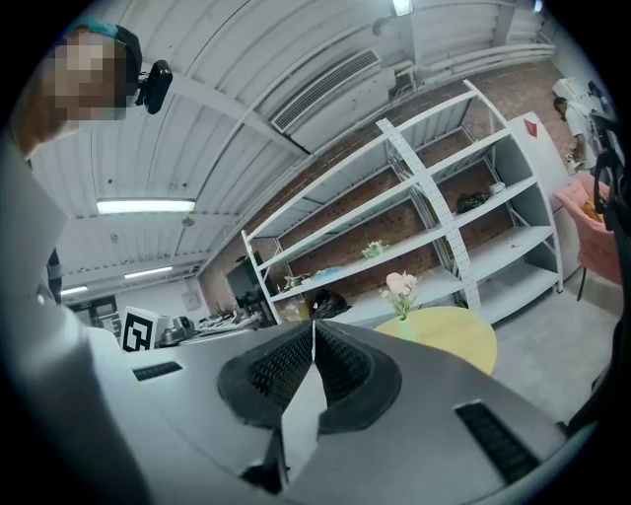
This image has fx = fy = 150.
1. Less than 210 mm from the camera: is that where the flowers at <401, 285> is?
No
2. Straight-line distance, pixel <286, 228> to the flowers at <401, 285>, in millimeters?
1925 mm
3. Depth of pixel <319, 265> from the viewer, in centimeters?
211.2 cm
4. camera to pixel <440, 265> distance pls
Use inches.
52.9 in
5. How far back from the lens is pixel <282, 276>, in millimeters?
2443 mm
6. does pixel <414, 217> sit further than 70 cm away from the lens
Yes
